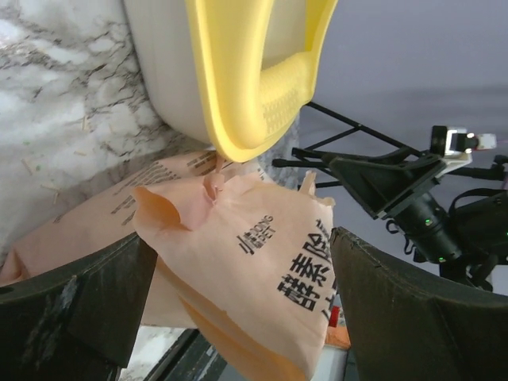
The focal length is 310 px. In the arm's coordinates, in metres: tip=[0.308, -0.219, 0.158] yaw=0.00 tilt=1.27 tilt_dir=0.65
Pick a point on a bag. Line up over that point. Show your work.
Bag: pixel (237, 263)
Spot straight below the gripper: (197, 226)
Error right in the picture ≈ 0.000 m
Error up in the picture ≈ -0.017 m
Picture right, in the arm's axes = (cos(yaw), sin(yaw)) = (cos(0.00), sin(0.00)) = (1.000, 0.000)
Picture up, in the arm's axes = (-sin(yaw), cos(yaw)) = (0.000, 1.000)
Move = error right · picture right + error up · picture up = 0.000 · (1.000, 0.000) + (-0.017) · (0.000, 1.000) = (0.000, -0.017) m
Goal = tip + move = (0.308, -0.219) + (0.000, -0.017) = (0.308, -0.236) m
Length of the move = √(0.000² + (-0.017)²) = 0.017 m
Lined up already (within 0.02 m)? 0.017 < 0.02, so yes
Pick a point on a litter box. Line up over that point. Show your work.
Litter box: pixel (237, 78)
Spot straight below the gripper: (197, 226)
Error right in the picture ≈ 0.083 m
Error up in the picture ≈ 0.079 m
Picture right, in the arm's axes = (cos(yaw), sin(yaw)) = (cos(0.00), sin(0.00)) = (1.000, 0.000)
Picture up, in the arm's axes = (-sin(yaw), cos(yaw)) = (0.000, 1.000)
Move = error right · picture right + error up · picture up = 0.083 · (1.000, 0.000) + 0.079 · (0.000, 1.000) = (0.083, 0.079) m
Goal = tip + move = (0.308, -0.219) + (0.083, 0.079) = (0.391, -0.140) m
Length of the move = √(0.083² + 0.079²) = 0.115 m
Lined up already (within 0.02 m)? 0.115 ≥ 0.02, so no
